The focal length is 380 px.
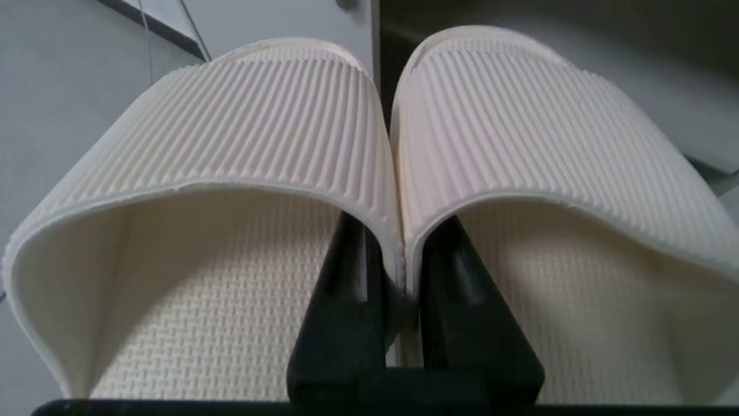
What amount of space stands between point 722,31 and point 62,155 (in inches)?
60.19

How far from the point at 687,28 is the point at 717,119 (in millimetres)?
113

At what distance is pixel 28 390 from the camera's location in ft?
2.85

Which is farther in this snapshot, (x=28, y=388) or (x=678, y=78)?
(x=28, y=388)

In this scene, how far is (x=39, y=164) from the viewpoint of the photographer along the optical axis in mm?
1169

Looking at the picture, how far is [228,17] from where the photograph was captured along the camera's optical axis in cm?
41.4

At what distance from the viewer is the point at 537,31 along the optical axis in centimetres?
37.3

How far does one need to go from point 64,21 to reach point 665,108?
1.95 meters

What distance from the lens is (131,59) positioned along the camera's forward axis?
134.8 cm

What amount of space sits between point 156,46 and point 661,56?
1.52 meters

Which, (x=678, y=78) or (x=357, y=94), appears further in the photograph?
(x=678, y=78)

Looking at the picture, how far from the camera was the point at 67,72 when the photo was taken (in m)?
1.35

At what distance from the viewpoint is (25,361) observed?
89.1cm

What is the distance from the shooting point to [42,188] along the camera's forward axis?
112.3 centimetres

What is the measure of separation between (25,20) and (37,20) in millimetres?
45

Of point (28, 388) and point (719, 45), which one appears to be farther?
point (28, 388)

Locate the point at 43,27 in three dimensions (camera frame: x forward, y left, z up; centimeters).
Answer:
(146.5, 125.6, 69.8)

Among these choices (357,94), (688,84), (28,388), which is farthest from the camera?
(28,388)

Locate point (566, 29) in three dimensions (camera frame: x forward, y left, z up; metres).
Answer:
(0.367, -0.196, 0.173)

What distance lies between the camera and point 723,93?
330mm

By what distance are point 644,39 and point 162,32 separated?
1498 millimetres

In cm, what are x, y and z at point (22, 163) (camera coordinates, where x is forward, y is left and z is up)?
(117.7, 107.6, 13.5)

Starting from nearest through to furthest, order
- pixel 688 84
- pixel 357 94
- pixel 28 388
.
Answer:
pixel 357 94 < pixel 688 84 < pixel 28 388
